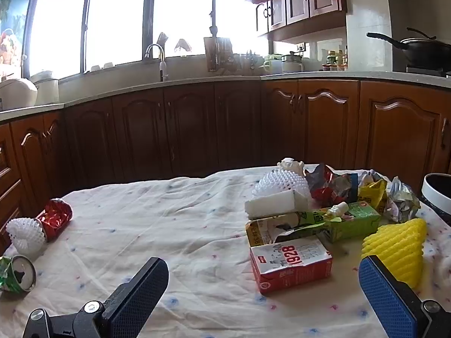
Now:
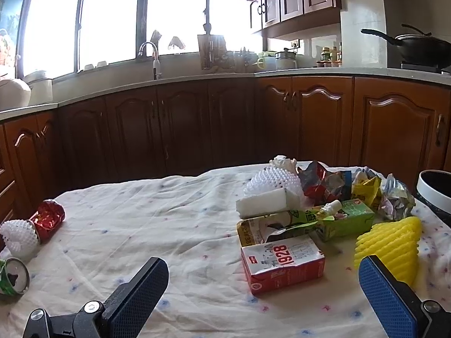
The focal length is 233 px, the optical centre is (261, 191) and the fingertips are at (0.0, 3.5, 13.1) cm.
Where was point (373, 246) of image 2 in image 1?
[379, 247]
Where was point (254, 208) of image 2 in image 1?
[263, 209]
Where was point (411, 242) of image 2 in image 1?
[417, 243]
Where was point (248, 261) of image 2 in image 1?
[257, 261]
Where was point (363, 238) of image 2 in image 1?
[369, 239]
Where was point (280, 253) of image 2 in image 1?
[289, 253]
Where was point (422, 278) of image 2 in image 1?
[427, 279]
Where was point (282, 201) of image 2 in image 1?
[290, 203]
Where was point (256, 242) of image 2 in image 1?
[265, 242]
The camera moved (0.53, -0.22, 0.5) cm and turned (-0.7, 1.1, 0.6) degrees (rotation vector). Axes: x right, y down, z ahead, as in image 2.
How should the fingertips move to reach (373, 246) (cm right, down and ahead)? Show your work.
Same point in image 1: (379, 247)
Lens distortion: too large to triangulate
Depth by eye: about 22.2 cm
Right of the camera: about 12.0 cm
Down from the camera: about 5.9 cm
From the fingertips = (right, down, depth) - fingertips = (12.0, 5.9, 22.2) - (0.0, 3.5, 13.1) = (12.0, 2.4, 9.1) cm
Would the fingertips close on that exact spot? no
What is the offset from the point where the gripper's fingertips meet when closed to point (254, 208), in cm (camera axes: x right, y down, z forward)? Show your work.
Same point in image 1: (263, 209)
Lens distortion: small
With the camera's turn undone = (263, 209) rotated by (0.7, -1.1, -0.6) degrees = (259, 206)
Disparity in x = 259 - 254 = 5 px, too small to triangulate
Depth by eye: about 30.8 cm
Right of the camera = (x - centre x) * depth / focal length = (254 - 261) * 30.8 / 233 = -0.9 cm
Down from the camera = (y - centre y) * depth / focal length = (208 - 191) * 30.8 / 233 = 2.2 cm
From the fingertips = (right, down, depth) - fingertips = (-0.9, 2.2, 30.8) - (0.0, 3.5, 13.1) = (-0.9, -1.3, 17.7) cm
Would the fingertips close on that exact spot? no
